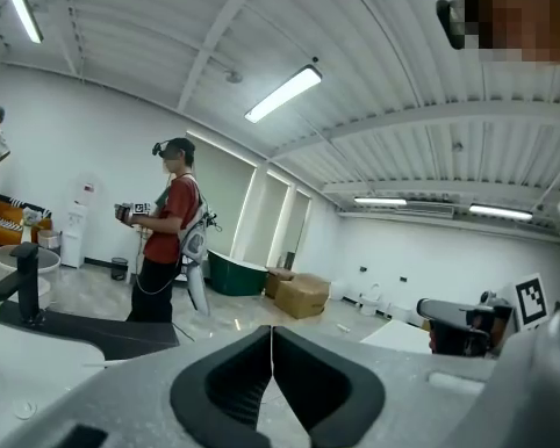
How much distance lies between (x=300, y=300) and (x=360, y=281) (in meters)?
2.59

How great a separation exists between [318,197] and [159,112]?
4.06 meters

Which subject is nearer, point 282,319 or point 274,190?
point 282,319

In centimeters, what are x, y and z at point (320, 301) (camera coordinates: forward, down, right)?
(284.4, 133.3, 70.8)

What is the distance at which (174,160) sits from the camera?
40.53 inches

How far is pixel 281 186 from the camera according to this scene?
4148mm

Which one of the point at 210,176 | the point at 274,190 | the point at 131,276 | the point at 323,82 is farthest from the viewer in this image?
the point at 274,190

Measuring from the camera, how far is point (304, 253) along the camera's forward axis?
463.0 centimetres

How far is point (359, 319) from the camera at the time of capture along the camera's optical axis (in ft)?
10.25

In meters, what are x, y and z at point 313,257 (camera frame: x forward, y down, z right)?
(4.824, 0.920, 0.933)

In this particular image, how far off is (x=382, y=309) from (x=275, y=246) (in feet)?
10.29

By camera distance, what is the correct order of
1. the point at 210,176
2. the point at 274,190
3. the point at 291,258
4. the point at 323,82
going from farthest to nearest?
the point at 291,258, the point at 274,190, the point at 210,176, the point at 323,82

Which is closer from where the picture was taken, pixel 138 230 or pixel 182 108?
pixel 138 230

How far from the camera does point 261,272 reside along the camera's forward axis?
3.15 metres

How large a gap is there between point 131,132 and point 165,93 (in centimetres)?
81.2

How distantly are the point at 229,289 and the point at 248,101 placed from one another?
9.569ft

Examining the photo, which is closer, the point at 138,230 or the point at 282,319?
the point at 138,230

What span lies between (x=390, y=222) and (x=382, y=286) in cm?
164.2

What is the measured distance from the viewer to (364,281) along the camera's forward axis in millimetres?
4301

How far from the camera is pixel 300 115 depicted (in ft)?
6.92

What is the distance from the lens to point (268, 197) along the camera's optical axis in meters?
3.95

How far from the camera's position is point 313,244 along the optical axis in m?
4.79

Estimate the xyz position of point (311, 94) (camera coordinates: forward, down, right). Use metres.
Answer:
(1.885, -1.571, 0.394)
